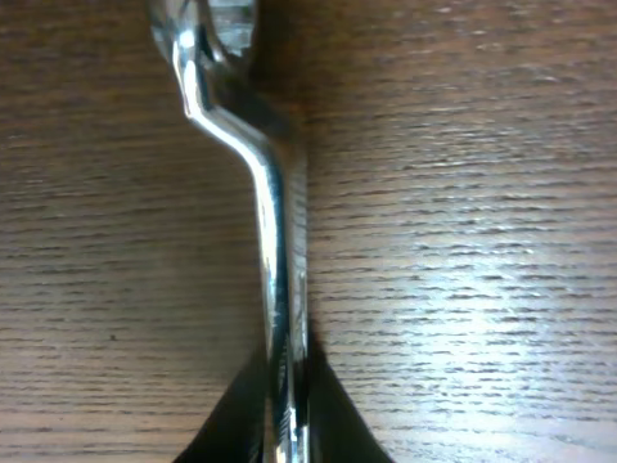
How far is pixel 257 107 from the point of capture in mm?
69

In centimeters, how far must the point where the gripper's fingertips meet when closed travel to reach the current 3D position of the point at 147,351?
3.3

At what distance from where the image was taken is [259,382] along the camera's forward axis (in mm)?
82

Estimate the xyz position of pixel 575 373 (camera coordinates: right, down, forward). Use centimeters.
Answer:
(6.0, 3.2, 9.7)

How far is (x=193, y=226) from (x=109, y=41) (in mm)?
35

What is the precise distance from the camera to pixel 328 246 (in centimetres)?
8.3

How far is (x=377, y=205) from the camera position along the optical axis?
0.260ft

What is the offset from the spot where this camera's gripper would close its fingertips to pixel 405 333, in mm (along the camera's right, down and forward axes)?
(27, -12, -3)

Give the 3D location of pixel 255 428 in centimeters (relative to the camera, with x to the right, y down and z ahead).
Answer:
(-0.9, 3.4, 7.1)

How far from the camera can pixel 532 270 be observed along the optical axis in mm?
85

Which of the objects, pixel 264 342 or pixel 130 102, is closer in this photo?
pixel 130 102

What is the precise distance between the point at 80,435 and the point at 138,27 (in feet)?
0.34

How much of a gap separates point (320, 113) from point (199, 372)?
0.07 m

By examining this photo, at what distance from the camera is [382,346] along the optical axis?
0.09 meters

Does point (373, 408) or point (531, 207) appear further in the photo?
point (373, 408)

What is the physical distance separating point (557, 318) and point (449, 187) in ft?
0.13

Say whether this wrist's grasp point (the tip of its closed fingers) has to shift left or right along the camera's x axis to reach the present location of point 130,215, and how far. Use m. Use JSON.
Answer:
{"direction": "left", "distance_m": 0.029}

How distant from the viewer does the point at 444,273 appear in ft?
0.28

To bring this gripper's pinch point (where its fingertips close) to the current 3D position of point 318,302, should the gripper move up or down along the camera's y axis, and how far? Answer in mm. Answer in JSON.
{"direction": "up", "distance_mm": 19}

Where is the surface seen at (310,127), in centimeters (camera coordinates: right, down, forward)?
(0.0, -1.8, 7.2)

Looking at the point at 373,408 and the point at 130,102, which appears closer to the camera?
the point at 130,102

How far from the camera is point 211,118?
0.07m

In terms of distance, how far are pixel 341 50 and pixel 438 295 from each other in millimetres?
52

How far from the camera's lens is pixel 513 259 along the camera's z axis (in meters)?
0.08

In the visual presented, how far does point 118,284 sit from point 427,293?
0.213 ft
